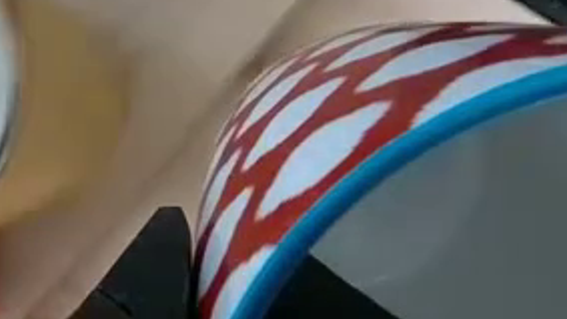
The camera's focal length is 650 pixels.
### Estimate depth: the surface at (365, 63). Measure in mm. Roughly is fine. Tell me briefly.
It's roughly 99 millimeters from the lens.

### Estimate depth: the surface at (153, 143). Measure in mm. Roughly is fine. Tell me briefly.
It's roughly 259 millimeters from the lens.

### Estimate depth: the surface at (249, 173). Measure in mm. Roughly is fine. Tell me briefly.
It's roughly 92 millimeters from the lens.

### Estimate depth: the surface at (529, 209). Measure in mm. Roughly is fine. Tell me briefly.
It's roughly 133 millimeters from the lens.

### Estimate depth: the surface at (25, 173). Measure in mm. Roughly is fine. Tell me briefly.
It's roughly 161 millimeters from the lens.

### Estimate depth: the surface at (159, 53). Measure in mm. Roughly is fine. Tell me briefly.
It's roughly 258 millimeters from the lens.

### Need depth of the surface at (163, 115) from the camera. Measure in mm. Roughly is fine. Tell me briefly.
That's 259 millimeters.

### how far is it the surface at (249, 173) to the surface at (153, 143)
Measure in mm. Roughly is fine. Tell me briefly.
Just about 174 millimeters.

